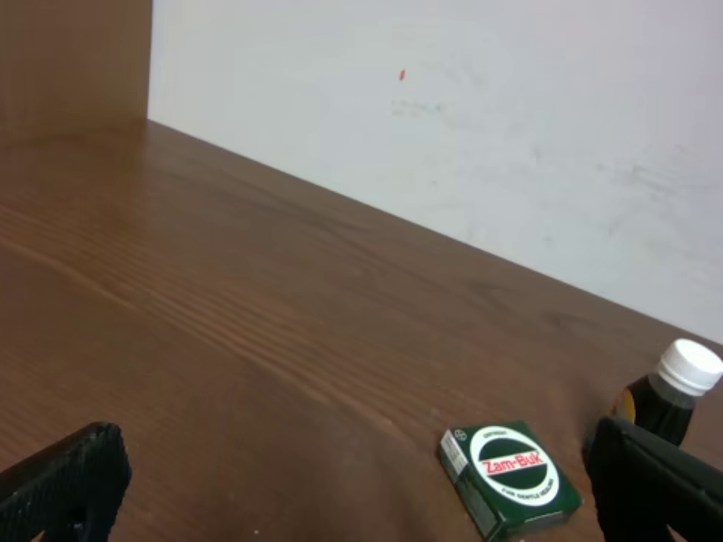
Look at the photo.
Of pixel <181, 447> and pixel <302, 106>, the one in front from the camera's view is pixel <181, 447>.
The photo places pixel <67, 298> at a depth of 355 millimetres.
The depth of pixel <704, 478> is 67 millimetres.
Pixel <640, 107> and pixel <518, 468> differ in depth, and the closer of them is pixel <518, 468>.
The distance of pixel <571, 408> from pixel <640, 107> is about 318 millimetres.
The distance separating pixel <181, 447> and pixel <704, 478> is roughly 269 millimetres.
In the real scene, pixel <302, 106> and pixel <67, 298> are separated by 385 millimetres, point to point.
